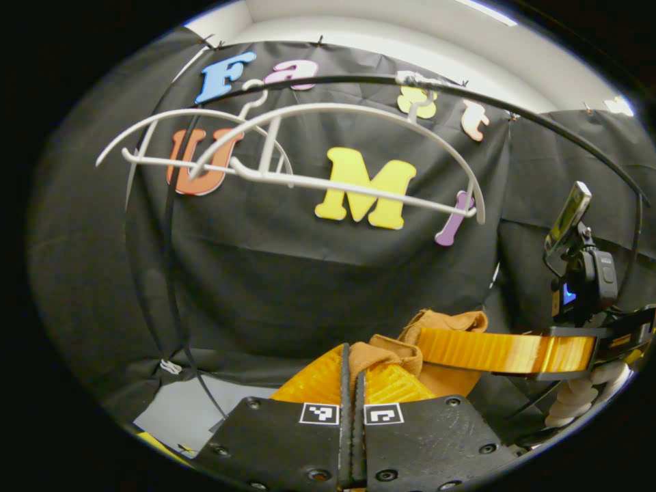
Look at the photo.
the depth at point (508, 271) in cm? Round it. 74 cm
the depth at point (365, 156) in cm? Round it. 71 cm
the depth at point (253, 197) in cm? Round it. 69 cm
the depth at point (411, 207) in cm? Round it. 76 cm
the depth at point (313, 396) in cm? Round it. 8 cm
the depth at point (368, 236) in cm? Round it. 76 cm
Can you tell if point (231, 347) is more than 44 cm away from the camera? yes
